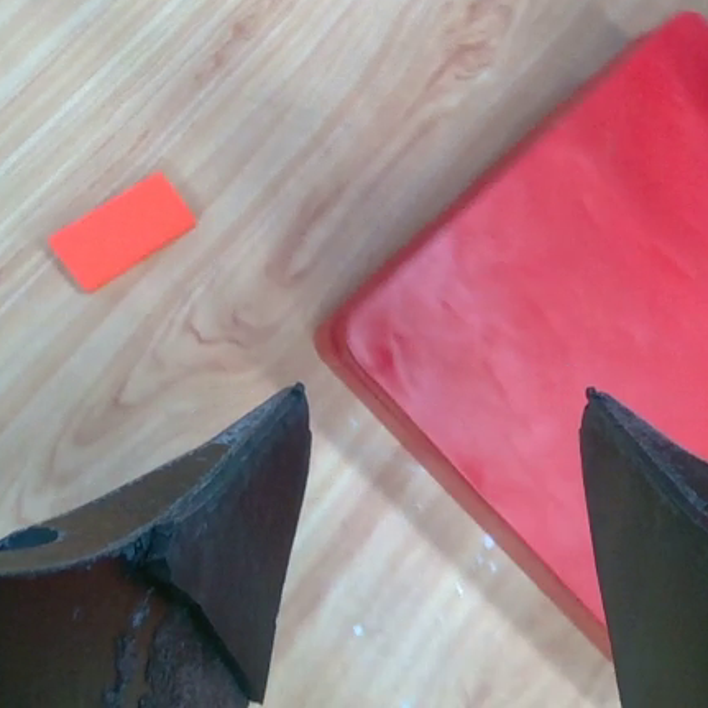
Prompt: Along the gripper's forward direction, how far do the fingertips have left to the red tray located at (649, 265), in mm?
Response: 114 millimetres forward.

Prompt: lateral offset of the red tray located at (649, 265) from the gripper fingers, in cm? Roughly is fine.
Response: About 8 centimetres right, I think.

